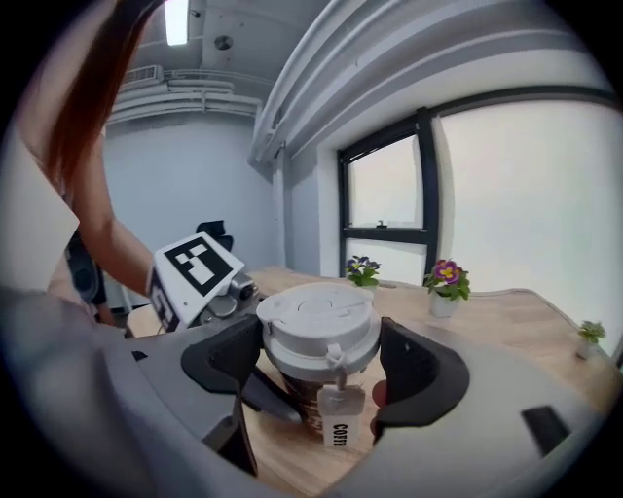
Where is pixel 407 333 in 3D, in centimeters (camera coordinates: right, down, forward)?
(4.4, 4.2, 6.0)

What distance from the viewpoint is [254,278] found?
2.298ft

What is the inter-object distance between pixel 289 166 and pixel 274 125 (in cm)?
59.8

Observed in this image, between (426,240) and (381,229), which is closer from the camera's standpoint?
(426,240)

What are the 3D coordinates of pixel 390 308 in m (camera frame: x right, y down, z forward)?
(0.216, 0.182, 0.394)

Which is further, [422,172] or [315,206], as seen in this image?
[315,206]

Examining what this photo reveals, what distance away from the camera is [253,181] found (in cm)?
195.2

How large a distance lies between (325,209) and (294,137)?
99.2 cm

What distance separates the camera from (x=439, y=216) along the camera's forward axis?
29.67 inches

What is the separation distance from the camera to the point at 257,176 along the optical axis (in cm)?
197.2

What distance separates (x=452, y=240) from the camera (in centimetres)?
76.0

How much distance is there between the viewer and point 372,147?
108.9cm

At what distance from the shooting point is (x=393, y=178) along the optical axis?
3.395ft

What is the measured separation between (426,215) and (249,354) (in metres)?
1.097

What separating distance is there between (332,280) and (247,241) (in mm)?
1750

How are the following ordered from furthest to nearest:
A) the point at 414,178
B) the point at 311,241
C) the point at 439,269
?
the point at 311,241
the point at 414,178
the point at 439,269

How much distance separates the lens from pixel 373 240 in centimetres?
128.9

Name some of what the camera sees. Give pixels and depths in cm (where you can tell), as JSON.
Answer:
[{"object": "white lid", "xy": [319, 326], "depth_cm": 7.3}, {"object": "small tag", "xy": [341, 424]}]
